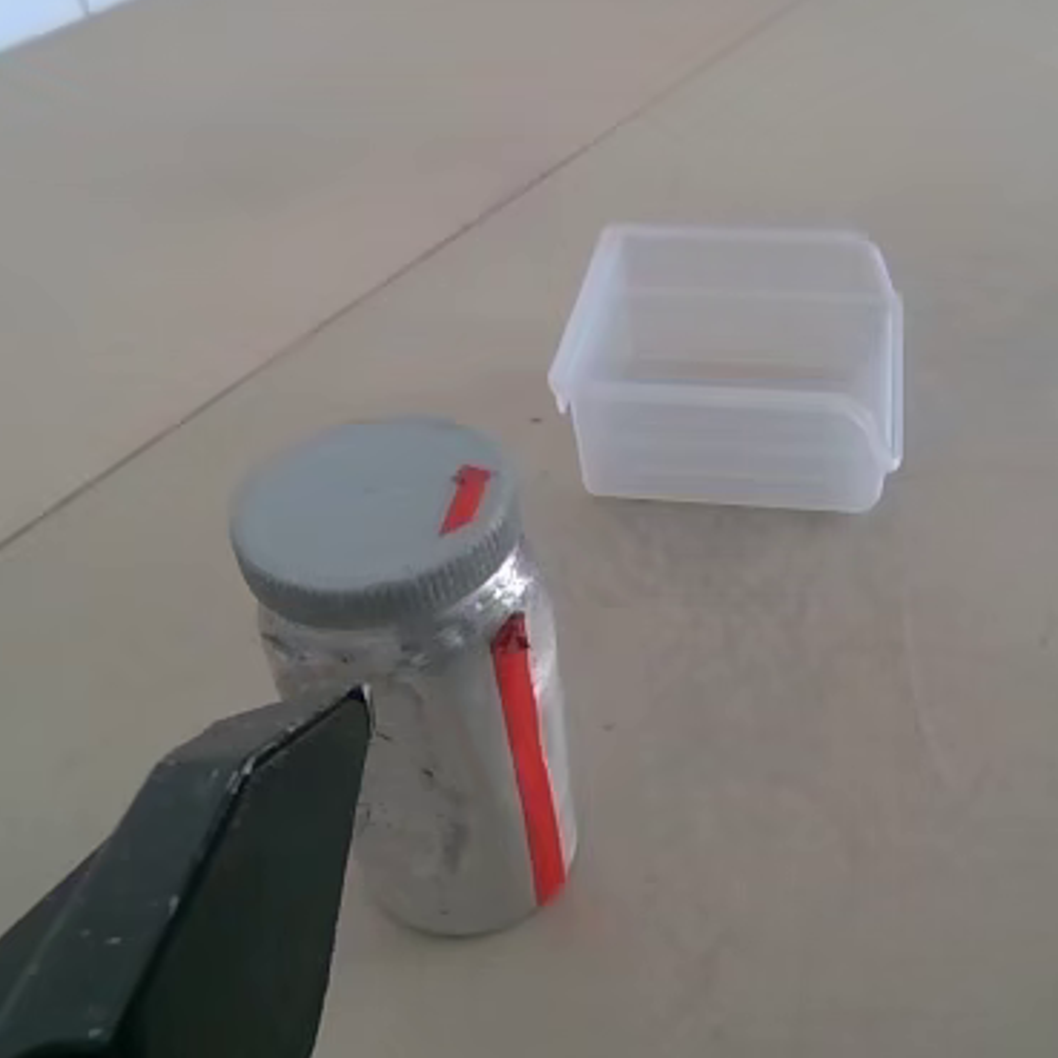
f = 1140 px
What would you say the width of the lid is?
(a) 5cm
(b) 2cm
(c) 3cm
(d) 8cm
(a)
Depth estimate for the lid, please.
(a) 18cm
(b) 5cm
(c) 9cm
(d) 37cm
(a)
